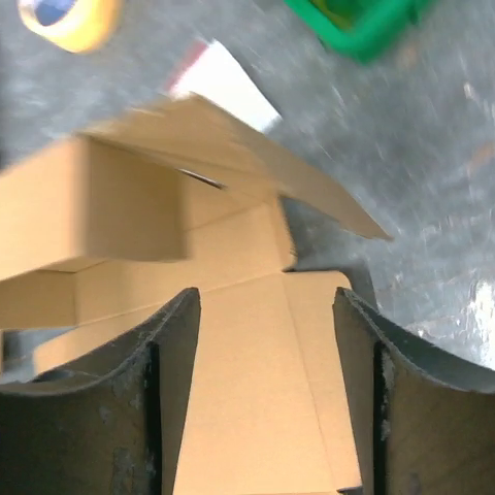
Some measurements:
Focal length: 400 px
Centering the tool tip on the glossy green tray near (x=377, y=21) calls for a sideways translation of 77 millimetres right.
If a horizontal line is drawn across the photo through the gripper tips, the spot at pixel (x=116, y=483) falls below it.
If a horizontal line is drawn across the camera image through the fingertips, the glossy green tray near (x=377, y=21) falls above it.
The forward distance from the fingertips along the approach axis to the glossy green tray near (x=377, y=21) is 207 millimetres.
